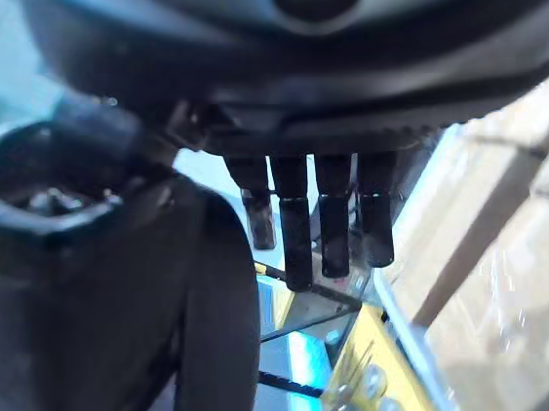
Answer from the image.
The camera's distance to pixel (135, 184) comes out to 57 mm.
The z-distance from the camera to pixel (545, 280) is 225 mm.
The 3D distance between pixel (347, 201) and pixel (98, 11) comes to 94 mm.
Of pixel (516, 355) and pixel (468, 194), the shallower in depth is pixel (516, 355).
